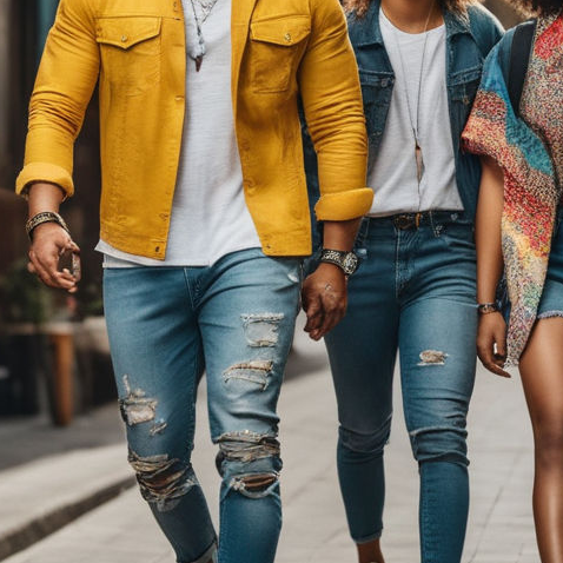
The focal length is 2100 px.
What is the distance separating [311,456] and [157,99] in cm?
569

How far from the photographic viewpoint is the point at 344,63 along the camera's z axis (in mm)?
5146

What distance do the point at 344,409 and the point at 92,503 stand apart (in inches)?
123

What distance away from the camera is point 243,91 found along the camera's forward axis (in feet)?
16.3

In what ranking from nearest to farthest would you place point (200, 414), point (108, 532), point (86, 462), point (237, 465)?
point (237, 465) → point (108, 532) → point (86, 462) → point (200, 414)

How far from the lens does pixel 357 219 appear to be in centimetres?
510

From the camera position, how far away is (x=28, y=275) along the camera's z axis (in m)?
11.9

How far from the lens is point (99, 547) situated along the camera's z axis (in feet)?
26.0

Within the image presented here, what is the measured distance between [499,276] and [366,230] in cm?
47

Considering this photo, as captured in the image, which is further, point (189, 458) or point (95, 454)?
point (95, 454)

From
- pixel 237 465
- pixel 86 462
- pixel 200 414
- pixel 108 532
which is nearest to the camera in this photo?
pixel 237 465

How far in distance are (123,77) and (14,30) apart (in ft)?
29.7

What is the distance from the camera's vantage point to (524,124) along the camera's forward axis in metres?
5.26

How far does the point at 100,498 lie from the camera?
8.96 meters

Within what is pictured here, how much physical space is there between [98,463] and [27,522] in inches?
69.5

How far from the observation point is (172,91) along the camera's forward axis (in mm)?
4945

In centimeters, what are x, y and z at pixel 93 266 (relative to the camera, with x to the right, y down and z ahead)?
(-134, -10, 1489)

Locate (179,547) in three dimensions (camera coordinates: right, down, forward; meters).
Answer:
(-0.26, 0.67, 5.32)

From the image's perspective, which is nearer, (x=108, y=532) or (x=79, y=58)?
(x=79, y=58)

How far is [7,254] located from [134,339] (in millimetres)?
7901

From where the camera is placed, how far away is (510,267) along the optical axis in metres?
5.25

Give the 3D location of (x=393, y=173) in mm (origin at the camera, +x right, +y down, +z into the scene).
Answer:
(302, -289, 5639)

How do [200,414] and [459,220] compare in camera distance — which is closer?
[459,220]
